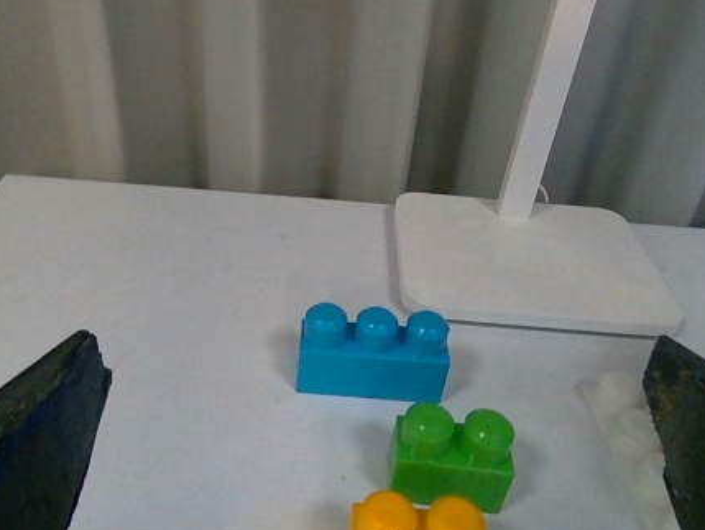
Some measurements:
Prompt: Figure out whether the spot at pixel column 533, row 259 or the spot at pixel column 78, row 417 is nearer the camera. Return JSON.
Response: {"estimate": "spot at pixel column 78, row 417"}

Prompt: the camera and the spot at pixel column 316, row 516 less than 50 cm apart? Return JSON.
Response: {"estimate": true}

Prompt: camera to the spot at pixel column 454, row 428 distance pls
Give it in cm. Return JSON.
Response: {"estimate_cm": 36.7}

